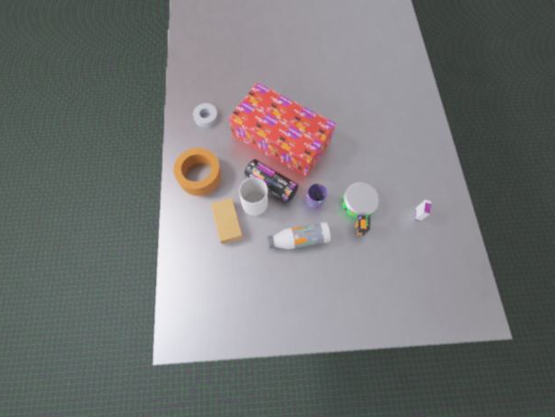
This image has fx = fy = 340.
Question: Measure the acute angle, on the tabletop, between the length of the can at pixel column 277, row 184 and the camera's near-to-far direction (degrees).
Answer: 59°

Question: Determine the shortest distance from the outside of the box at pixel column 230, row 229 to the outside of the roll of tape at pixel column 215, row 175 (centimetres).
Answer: 3.9 centimeters

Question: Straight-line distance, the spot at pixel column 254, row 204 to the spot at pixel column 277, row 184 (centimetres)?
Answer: 8.7 centimeters

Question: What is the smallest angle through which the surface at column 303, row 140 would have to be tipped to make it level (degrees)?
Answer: 0°

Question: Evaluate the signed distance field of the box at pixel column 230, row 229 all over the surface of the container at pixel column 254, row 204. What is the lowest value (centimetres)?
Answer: 2.0 centimeters

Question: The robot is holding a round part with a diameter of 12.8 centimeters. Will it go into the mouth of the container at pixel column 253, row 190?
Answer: no

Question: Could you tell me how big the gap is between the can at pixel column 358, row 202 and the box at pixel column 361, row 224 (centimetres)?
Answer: 1.0 centimeters

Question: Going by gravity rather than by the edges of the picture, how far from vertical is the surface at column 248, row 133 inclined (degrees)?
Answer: 1°

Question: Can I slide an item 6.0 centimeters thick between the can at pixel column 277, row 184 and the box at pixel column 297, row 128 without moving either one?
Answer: no

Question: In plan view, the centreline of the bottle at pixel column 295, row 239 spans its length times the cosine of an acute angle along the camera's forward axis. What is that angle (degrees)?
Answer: 77°

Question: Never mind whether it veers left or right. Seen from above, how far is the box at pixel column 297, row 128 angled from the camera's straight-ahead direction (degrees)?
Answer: 60°

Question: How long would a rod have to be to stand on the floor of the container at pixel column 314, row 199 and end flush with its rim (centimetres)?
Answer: 5.2 centimeters

